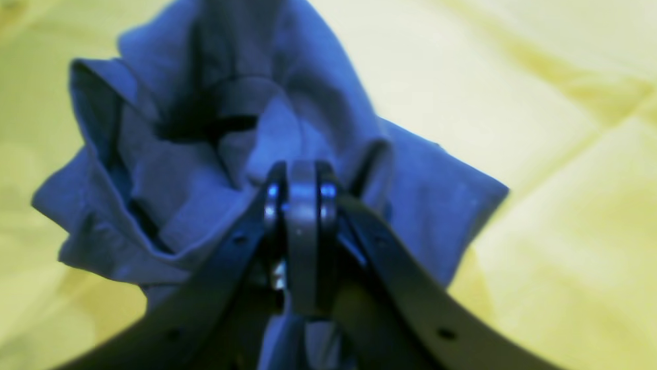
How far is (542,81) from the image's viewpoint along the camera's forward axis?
24.2 cm

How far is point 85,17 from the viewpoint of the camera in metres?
0.30

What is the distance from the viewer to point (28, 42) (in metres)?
0.29

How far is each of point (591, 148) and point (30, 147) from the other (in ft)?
1.27

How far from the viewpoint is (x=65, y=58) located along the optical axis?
0.28m

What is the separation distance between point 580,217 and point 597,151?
0.04 metres

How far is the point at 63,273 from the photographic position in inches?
9.02

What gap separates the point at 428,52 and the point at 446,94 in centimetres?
3.4

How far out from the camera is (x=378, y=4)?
0.892 ft

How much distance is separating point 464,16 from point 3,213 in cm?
35.7

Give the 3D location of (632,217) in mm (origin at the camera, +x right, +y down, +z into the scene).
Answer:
(171, 19, 212)

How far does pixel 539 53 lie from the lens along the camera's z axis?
0.25 m

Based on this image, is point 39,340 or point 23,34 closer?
point 39,340

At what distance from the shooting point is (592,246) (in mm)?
209

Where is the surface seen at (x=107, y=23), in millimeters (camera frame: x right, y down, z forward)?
(-181, -132, 292)

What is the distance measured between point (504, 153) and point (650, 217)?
0.08 metres

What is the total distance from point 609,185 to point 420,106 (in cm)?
11.8

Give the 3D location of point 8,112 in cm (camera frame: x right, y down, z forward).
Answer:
(-25.5, -5.8, 27.4)

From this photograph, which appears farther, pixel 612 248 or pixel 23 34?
pixel 23 34

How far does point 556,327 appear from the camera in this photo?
0.647ft
